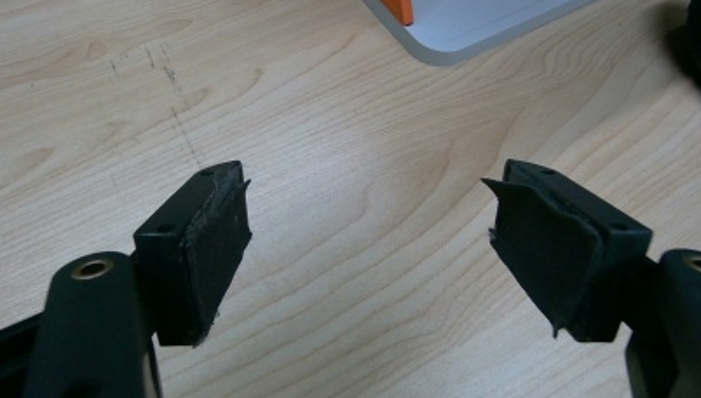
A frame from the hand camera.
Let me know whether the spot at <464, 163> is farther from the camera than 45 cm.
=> no
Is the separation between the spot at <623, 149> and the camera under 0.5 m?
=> yes
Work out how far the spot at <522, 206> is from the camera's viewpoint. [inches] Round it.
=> 4
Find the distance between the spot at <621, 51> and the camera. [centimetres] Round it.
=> 25
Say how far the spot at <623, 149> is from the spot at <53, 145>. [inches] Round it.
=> 12
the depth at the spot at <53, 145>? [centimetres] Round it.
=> 19
